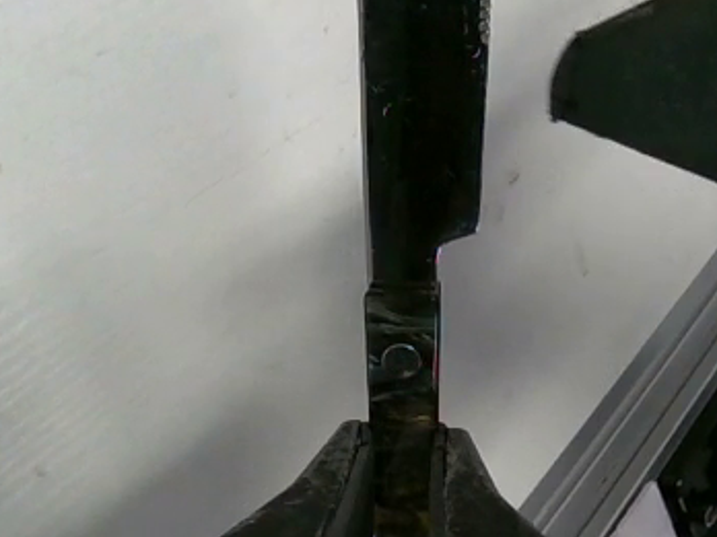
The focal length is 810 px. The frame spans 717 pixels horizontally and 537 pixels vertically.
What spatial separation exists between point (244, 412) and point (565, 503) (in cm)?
15.7

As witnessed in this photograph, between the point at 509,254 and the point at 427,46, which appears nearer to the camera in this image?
the point at 427,46

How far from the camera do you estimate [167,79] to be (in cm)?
22.2

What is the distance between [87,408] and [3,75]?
3.16 inches

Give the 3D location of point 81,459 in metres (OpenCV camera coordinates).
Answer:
(-0.068, 0.048, 0.203)

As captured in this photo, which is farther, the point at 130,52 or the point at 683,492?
the point at 683,492

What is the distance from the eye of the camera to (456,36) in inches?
4.23

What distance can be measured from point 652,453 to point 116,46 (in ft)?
0.902

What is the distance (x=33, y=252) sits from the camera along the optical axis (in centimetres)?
20.0

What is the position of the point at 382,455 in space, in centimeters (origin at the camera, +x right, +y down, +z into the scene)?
(0.4, 3.1, 13.2)

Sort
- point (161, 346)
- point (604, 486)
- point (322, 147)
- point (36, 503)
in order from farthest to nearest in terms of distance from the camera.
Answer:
1. point (604, 486)
2. point (322, 147)
3. point (161, 346)
4. point (36, 503)

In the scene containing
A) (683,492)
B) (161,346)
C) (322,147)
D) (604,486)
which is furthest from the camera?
(683,492)

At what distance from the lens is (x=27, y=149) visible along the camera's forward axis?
200 mm

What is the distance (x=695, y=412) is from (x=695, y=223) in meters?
0.092

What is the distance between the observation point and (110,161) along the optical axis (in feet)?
0.694

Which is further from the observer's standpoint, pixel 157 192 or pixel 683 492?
pixel 683 492

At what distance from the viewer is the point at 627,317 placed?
34.9 cm

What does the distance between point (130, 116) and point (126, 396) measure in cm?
7.1

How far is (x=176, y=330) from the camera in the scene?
0.220 metres

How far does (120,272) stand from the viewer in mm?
212

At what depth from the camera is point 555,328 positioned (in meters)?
0.318

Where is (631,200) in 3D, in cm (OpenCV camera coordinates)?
(12.0, -3.0, 35.2)
